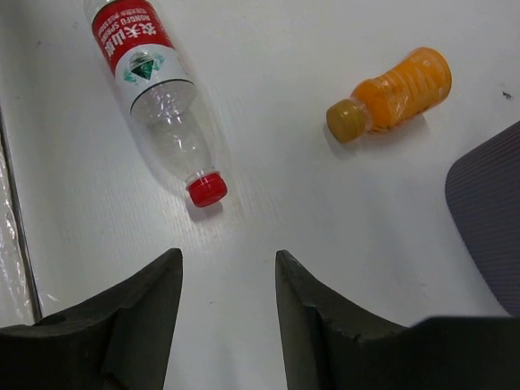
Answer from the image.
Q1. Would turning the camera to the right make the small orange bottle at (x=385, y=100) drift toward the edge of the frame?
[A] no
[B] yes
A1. A

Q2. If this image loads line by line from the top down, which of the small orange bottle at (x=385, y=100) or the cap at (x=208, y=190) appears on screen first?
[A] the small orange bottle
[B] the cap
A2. A

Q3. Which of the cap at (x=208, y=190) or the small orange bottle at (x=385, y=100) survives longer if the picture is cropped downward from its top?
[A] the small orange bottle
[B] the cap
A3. B

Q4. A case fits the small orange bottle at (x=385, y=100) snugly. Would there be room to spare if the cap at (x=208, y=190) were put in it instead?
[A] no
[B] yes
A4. B

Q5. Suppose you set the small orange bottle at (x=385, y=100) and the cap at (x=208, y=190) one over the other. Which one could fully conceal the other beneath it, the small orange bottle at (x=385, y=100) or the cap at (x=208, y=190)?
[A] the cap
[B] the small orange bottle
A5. B

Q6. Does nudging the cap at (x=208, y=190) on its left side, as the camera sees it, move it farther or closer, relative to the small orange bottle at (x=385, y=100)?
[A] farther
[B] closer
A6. B

